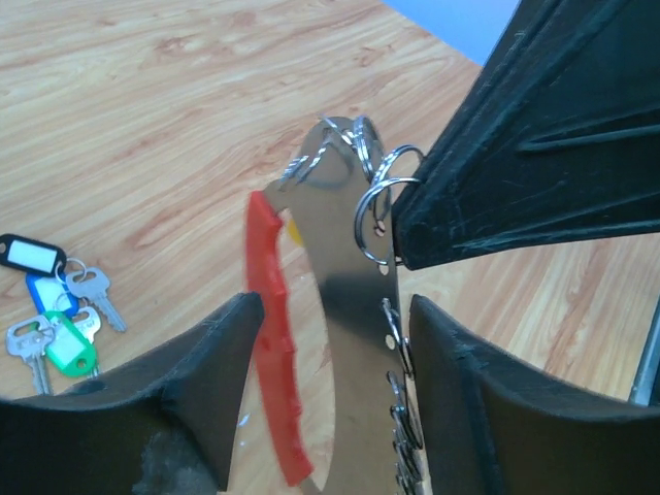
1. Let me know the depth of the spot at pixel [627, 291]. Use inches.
17.2 in
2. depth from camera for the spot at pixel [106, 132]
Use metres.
0.385 m
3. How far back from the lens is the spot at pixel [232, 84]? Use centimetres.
47.0 cm
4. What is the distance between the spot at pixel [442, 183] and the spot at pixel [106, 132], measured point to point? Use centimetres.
36.8 cm
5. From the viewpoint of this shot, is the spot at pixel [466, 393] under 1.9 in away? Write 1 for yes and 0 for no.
0
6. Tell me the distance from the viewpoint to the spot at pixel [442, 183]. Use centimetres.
10.0 cm
